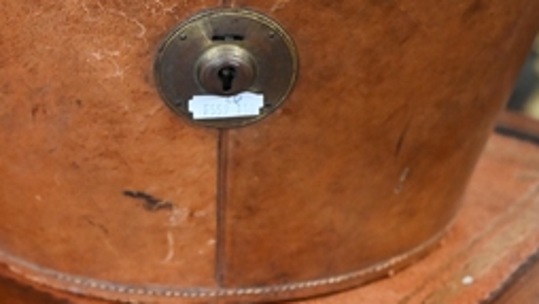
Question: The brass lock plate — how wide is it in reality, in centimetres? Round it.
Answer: Around 5 centimetres, I'd say.

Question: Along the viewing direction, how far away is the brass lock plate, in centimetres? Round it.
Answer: Somewhere near 80 centimetres.

